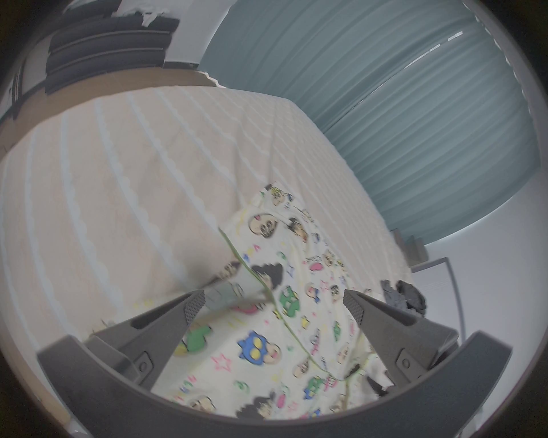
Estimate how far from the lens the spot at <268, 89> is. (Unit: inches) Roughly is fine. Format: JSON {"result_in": 42}
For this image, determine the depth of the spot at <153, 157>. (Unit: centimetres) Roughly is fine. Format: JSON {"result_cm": 18}
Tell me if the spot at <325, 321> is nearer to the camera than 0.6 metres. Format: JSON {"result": true}
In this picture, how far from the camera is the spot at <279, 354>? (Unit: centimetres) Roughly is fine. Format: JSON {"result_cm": 17}
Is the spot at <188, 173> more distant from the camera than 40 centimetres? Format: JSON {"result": false}
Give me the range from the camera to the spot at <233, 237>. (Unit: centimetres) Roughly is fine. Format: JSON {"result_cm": 21}
